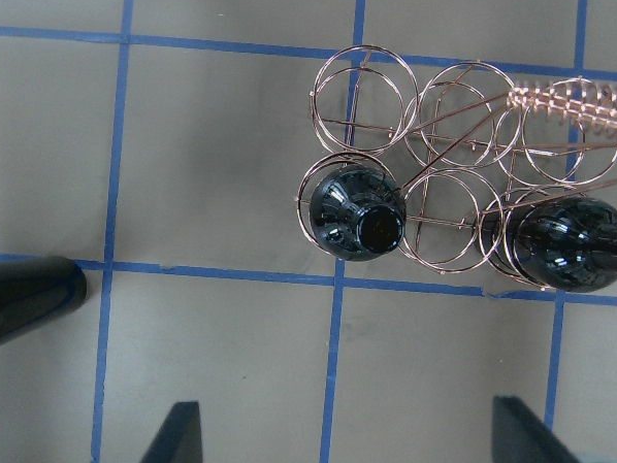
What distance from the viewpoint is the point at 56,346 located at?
510 mm

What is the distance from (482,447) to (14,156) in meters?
0.587

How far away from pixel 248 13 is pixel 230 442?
45.5cm

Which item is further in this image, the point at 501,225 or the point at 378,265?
the point at 378,265

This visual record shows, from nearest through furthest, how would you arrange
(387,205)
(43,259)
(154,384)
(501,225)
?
(387,205) < (501,225) < (43,259) < (154,384)

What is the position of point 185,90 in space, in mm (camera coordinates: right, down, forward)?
(-129, -148, 502)

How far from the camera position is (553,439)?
0.385ft

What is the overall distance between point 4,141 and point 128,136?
13.1 cm

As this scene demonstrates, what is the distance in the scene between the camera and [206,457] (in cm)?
51.4

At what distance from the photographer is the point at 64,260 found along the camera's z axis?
0.499m

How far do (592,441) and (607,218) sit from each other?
0.316m

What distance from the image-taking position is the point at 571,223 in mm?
346

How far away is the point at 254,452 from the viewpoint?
51.4 cm

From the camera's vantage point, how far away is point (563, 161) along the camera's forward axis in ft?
1.670

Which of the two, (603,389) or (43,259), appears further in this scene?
(603,389)

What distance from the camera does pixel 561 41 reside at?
505mm

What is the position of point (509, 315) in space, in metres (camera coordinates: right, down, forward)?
(0.214, 0.089, 0.513)

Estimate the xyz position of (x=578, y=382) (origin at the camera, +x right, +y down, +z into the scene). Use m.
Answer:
(0.291, 0.163, 0.516)

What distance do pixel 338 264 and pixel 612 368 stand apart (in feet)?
1.040

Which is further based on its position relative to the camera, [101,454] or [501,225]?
[101,454]

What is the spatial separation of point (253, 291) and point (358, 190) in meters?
0.223

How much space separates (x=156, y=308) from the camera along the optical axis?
1.671 ft

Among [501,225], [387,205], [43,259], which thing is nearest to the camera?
[387,205]
